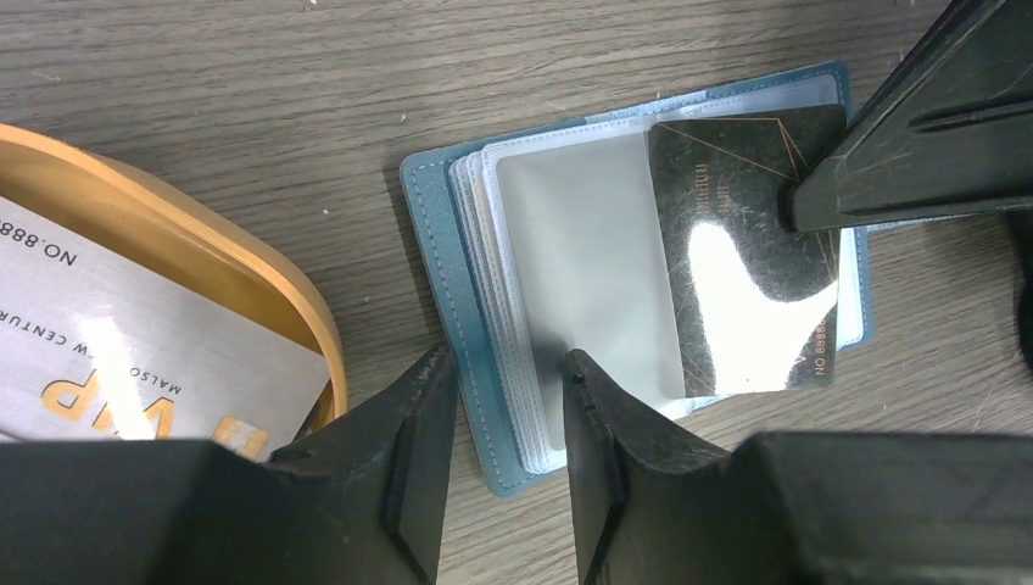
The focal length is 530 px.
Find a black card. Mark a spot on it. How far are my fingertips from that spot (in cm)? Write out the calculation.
Where the fingertips would meet: at (507, 359), depth ≈ 14.9 cm
Black card: at (754, 273), depth ≈ 16.0 cm
Forward = object depth - fingertip depth = 16.0 - 14.9 = 1.1 cm
Right of the fingertips ≈ 7.5 cm
Down from the fingertips ≈ -2.5 cm
Distance = √(forward² + right² + down²) = √(1.1² + 7.5² + (-2.5)²) = 8.0 cm
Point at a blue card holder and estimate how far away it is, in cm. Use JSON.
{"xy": [424, 167], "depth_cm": 14.0}
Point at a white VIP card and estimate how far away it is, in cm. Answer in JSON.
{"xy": [134, 362], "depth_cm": 11.5}
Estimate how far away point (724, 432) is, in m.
0.189
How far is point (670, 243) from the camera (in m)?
0.156
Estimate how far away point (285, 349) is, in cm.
12.4
